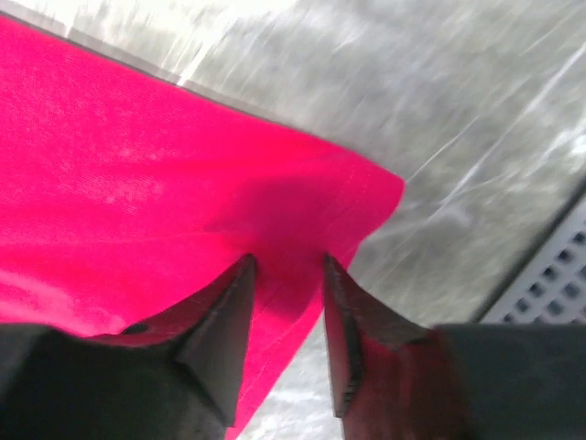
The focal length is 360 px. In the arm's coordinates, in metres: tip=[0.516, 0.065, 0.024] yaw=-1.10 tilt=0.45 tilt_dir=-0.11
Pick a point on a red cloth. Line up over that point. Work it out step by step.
Red cloth: pixel (139, 185)
Going straight down, the gripper lands at: (286, 259)
Offset right in the picture ~ -0.050 m
Offset up in the picture ~ 0.039 m
Picture right, in the arm's axes = (cos(yaw), sin(yaw)) = (cos(-1.10), sin(-1.10)) = (0.454, -0.891)
Picture up, in the arm's axes = (-sin(yaw), cos(yaw)) = (0.891, 0.454)
Move = offset right * picture right + offset up * picture up = -0.050 * (0.454, -0.891) + 0.039 * (0.891, 0.454) = (0.012, 0.062) m
New position = tip + move = (0.516, 0.065) + (0.012, 0.062) = (0.528, 0.127) m
Length of the move = sqrt(0.012**2 + 0.062**2) = 0.063 m
Lined up before moving (within 0.02 m)? 0.063 >= 0.02, so no
